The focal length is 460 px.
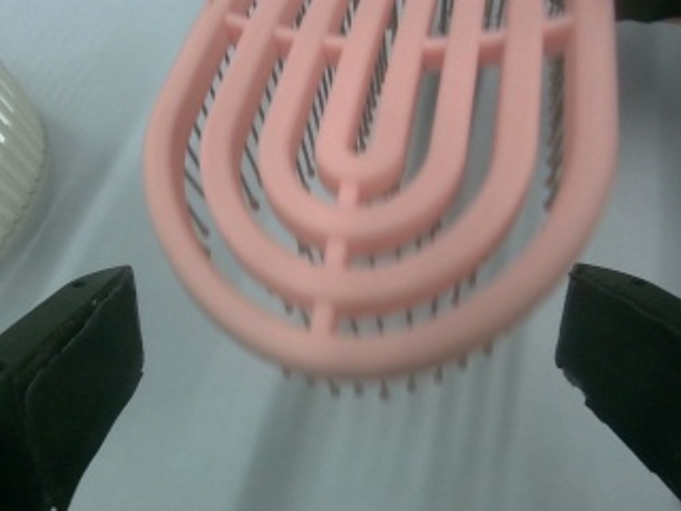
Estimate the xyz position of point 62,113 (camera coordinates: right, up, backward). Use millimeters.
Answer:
(-142, 72, -224)

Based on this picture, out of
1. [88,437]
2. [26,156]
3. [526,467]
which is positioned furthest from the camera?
[26,156]

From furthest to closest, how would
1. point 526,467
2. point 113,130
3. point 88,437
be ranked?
point 113,130, point 526,467, point 88,437

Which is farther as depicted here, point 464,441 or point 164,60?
point 164,60

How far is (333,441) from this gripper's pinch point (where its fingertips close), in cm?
7.8

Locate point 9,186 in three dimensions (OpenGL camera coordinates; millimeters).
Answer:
(-140, 29, -183)

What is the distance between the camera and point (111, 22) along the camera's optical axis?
0.825 ft

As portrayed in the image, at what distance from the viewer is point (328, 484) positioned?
16.0 centimetres

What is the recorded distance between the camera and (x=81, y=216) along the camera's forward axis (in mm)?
200

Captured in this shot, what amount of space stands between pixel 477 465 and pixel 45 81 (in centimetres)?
27.2

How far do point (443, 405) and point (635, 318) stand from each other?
10.4cm

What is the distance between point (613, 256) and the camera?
0.200 metres

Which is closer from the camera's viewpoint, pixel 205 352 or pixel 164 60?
pixel 205 352

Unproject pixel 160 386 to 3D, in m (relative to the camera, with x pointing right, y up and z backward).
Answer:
(-0.069, -0.050, -0.171)

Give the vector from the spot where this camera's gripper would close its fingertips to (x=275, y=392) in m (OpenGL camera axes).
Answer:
(-0.025, -0.044, -0.058)

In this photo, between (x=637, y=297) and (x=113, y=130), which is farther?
(x=113, y=130)

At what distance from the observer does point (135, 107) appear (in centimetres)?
22.6

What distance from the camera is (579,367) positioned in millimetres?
91

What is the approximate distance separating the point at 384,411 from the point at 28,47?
26.6 centimetres

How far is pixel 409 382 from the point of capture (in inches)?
6.60

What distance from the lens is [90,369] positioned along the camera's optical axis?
0.071 m

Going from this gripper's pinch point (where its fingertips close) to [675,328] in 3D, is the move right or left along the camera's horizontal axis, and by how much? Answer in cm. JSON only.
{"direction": "right", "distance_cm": 5.0}

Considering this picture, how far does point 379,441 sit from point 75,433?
120 mm

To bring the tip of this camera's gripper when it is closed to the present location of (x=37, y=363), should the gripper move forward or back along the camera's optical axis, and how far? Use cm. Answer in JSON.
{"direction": "back", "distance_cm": 5.5}

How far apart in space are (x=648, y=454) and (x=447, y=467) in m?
0.095

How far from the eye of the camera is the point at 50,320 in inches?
2.59
